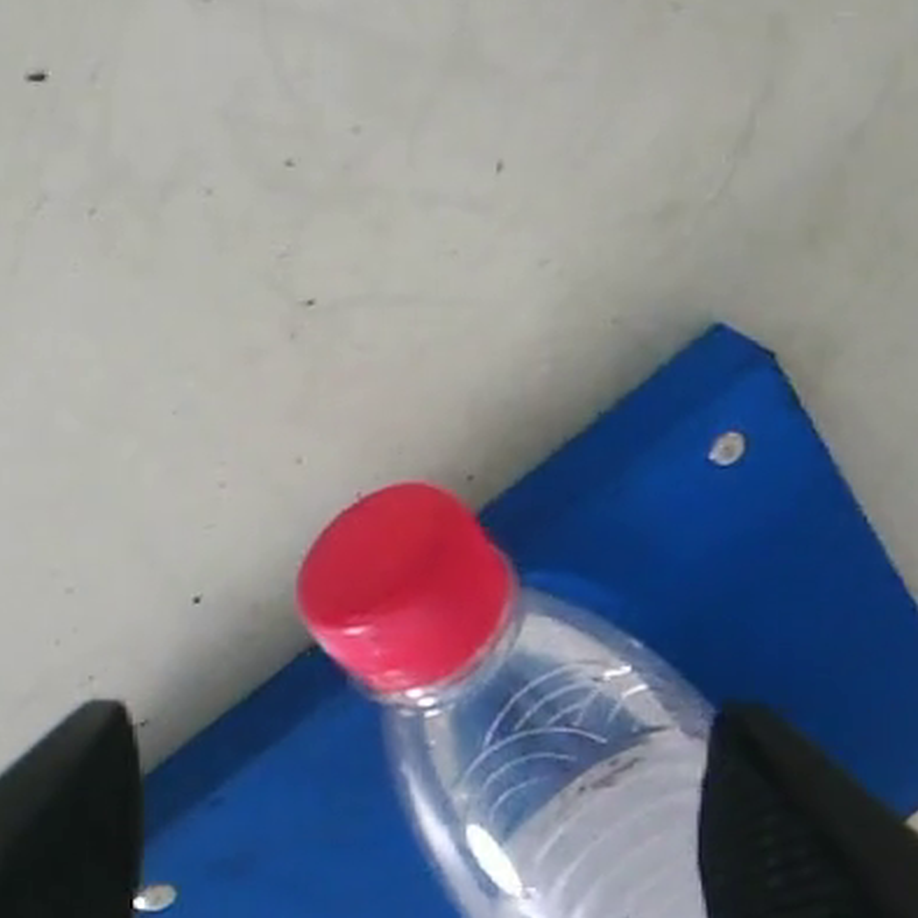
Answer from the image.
<question>how far is the blue binder off the gripper centerline, left or right?</question>
<answer>0.071 m right</answer>
<question>how far is the red cap off the gripper centerline, left or right?</question>
<answer>0.005 m left</answer>
<question>How far does the hand have to reach forward to get level with the red cap?</question>
<answer>0.059 m</answer>
<question>By how much should the gripper move forward to bring its tips level with the blue binder?</question>
<answer>0.130 m</answer>
